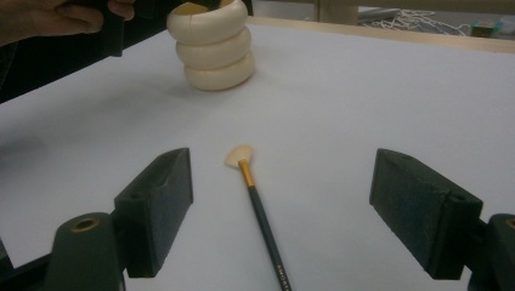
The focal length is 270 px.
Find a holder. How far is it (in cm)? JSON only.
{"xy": [210, 46], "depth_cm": 31.8}
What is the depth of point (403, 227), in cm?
8.4
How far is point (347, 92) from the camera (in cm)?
31.3
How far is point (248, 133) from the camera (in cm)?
28.5
